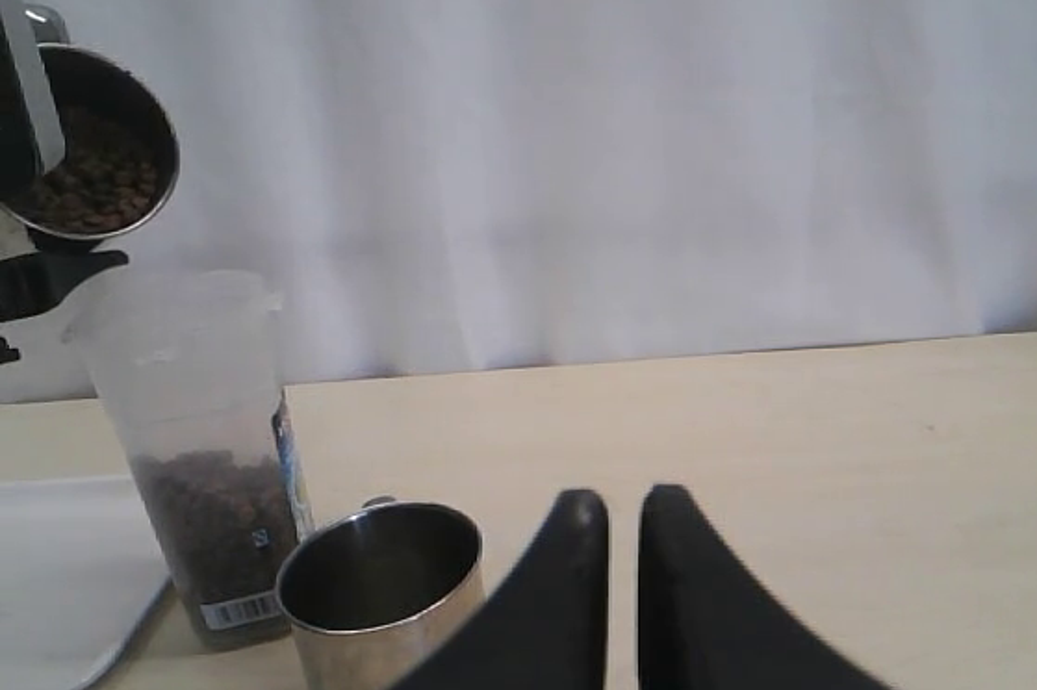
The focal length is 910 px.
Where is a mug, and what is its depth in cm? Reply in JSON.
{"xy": [377, 590], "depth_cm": 42.2}
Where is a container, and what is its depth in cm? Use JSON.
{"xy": [175, 345], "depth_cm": 39.0}
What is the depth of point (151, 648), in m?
0.463
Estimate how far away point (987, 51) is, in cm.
61.7
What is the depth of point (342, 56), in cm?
62.2
